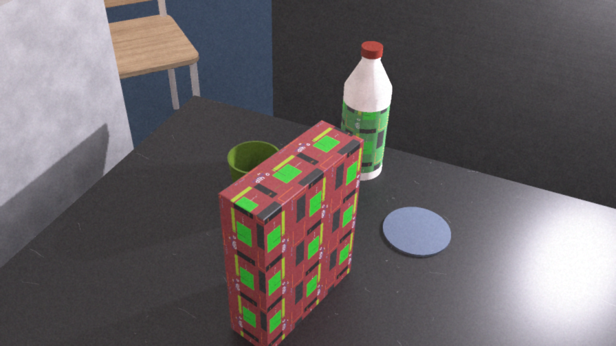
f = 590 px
The spot at 395,133 — depth?
[A] 70.7 cm
[B] 141.5 cm
Answer: B
In this picture, how far from the camera is the coaster at pixel 416,231?
[A] 84.2 cm
[B] 154.4 cm
Answer: A
How far back from the lens is the bottle at pixel 368,107?
[A] 84.6 cm
[B] 126.6 cm
Answer: A
If I'm looking through this camera, how far away is the box at pixel 290,231?
[A] 59.9 cm
[B] 87.7 cm
Answer: A
How far off is the spot at 267,266 from whoever took this picture?
[A] 105.8 cm
[B] 189.8 cm
[C] 340.6 cm
[D] 58.9 cm
Answer: D
does the spot at 338,235 sit further than 39 cm away from the lens
[A] No
[B] Yes
Answer: B
How much farther away does the spot at 586,66 sit than the spot at 373,154?
[A] 11.3 cm
[B] 23.9 cm
[C] 2.6 cm
[D] 5.4 cm
Answer: B
